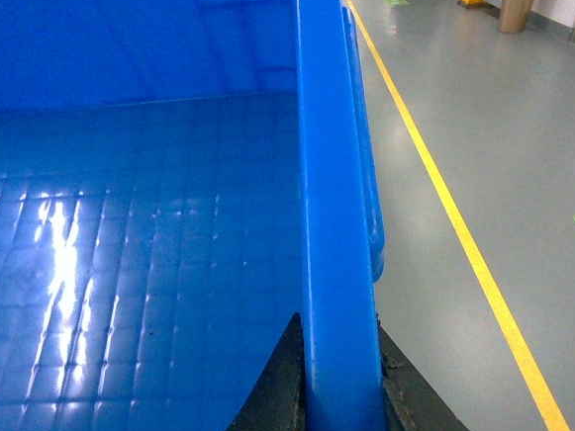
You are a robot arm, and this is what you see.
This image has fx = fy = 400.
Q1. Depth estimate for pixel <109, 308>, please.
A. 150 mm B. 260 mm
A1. B

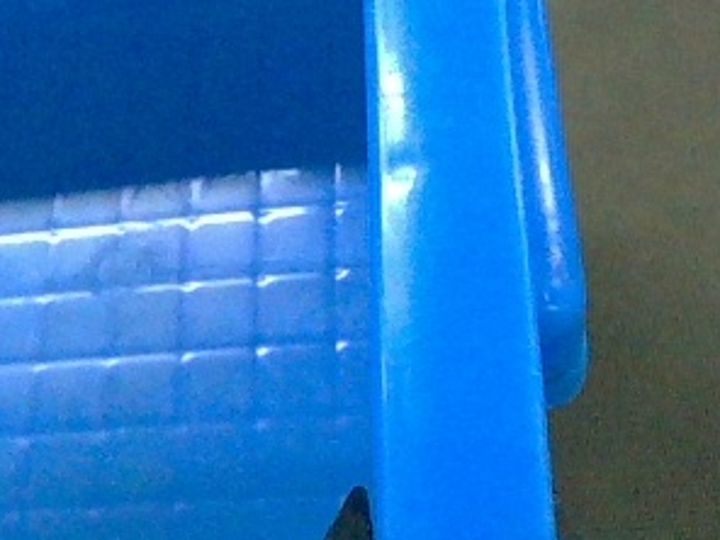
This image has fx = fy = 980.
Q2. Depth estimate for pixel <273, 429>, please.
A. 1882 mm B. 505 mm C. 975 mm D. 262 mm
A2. D

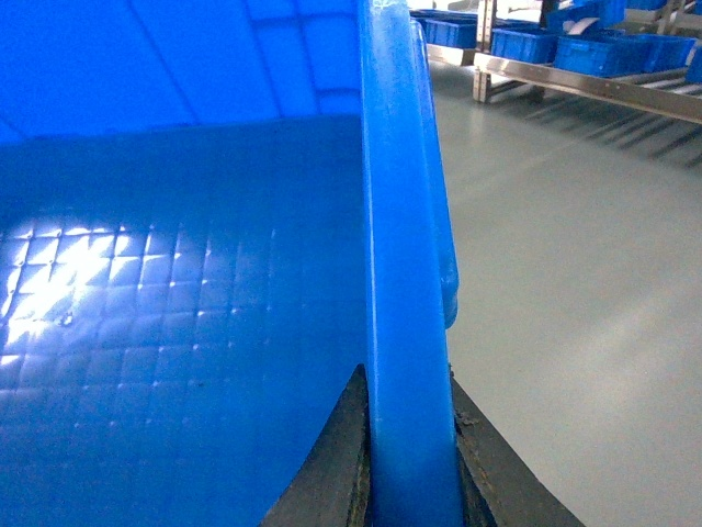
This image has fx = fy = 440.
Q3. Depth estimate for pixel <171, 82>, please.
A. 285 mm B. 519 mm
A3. A

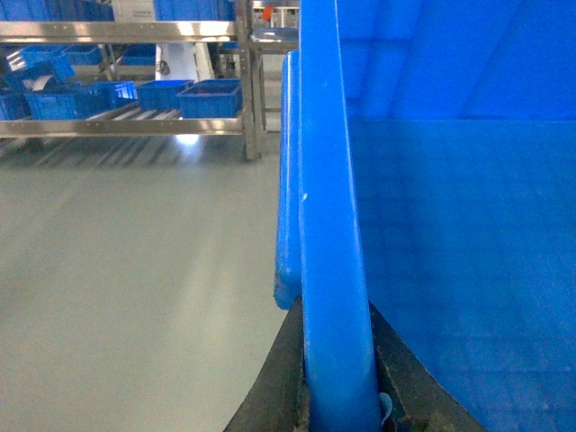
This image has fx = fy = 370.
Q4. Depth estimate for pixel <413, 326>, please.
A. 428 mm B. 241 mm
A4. B

